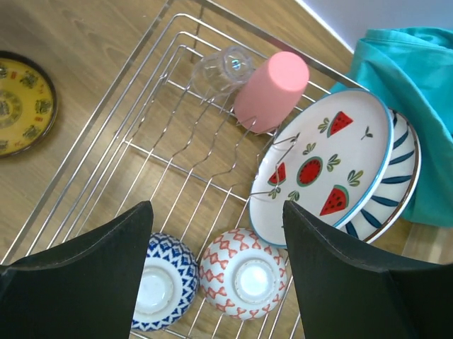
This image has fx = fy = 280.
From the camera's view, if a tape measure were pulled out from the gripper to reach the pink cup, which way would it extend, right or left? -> right
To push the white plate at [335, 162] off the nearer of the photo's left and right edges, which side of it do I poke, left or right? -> left
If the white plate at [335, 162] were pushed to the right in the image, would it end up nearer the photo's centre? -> no
